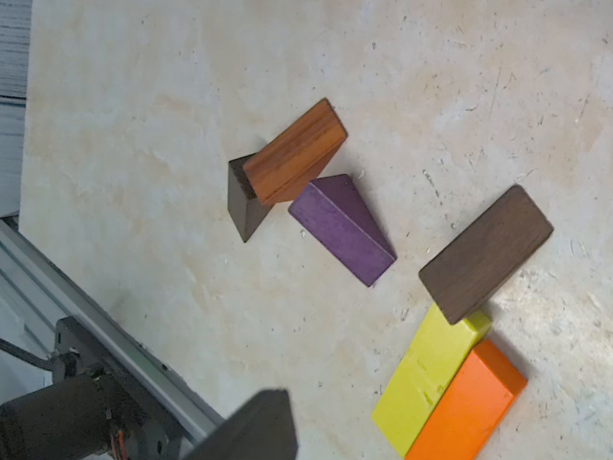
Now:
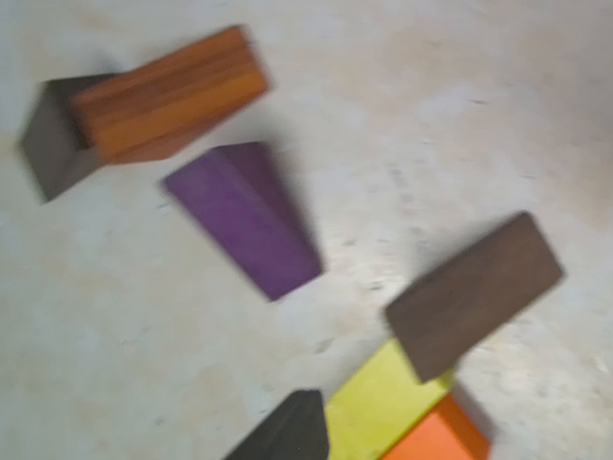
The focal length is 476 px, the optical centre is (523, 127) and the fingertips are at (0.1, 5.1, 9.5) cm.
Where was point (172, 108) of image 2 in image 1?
[292, 161]
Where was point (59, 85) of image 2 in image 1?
[236, 161]
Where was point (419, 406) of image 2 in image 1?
[463, 347]
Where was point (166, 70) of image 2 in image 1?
[287, 138]
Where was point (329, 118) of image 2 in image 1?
[383, 147]
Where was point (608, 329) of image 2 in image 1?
[594, 269]
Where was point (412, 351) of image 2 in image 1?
[441, 301]
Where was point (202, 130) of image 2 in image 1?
[312, 173]
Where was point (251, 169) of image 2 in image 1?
[341, 191]
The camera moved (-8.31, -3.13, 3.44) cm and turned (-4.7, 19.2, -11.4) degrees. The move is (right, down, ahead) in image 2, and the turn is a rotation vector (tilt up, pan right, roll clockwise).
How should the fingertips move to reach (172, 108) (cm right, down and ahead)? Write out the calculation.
Same point in image 1: (292, 161)
Lens distortion: small
With the camera's turn undone = (292, 161) rotated by (4.7, -19.2, 11.4) degrees = (47, 48)
Shift in x = 47 - 172 = -125 px
Pixels from centre = 47 - 523 = -476 px
Depth = (focal length * move right - pixels from centre * move ahead) / shift = (476 * (-8.31) - (-476) * 3.44) / (-125) = (-3955.56 - (-1637.44)) / (-125) = -2318.12 / (-125) = 18.5 cm
Right of the camera = (x - centre x) * depth / focal length = (172 - 523) * 18.5 / 476 = -13.6 cm
Down from the camera = (y - centre y) * depth / focal length = (108 - 127) * 18.5 / 476 = -0.7 cm
Offset = (right, down, depth) - fingertips = (-13.6, -0.7, 18.5) - (0.1, 5.1, 9.5) = (-13.7, -5.8, 9.0) cm
Between the fingers? no
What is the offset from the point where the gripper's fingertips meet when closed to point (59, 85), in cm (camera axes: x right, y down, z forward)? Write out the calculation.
Same point in image 1: (236, 161)
Lens distortion: small
With the camera's turn undone = (236, 161) rotated by (4.7, -19.2, 11.4) degrees = (-48, 30)
Shift in x = -48 - 59 = -107 px
Pixels from centre = -48 - 523 = -571 px
Depth = (focal length * move right - pixels from centre * move ahead) / shift = (476 * (-8.31) - (-571) * 3.44) / (-107) = (-3955.56 - (-1964.24)) / (-107) = -1991.32 / (-107) = 18.6 cm
Right of the camera = (x - centre x) * depth / focal length = (59 - 523) * 18.6 / 476 = -18.1 cm
Down from the camera = (y - centre y) * depth / focal length = (85 - 127) * 18.6 / 476 = -1.6 cm
Offset = (right, down, depth) - fingertips = (-18.1, -1.6, 18.6) - (0.1, 5.1, 9.5) = (-18.2, -6.7, 9.1) cm
Between the fingers? no
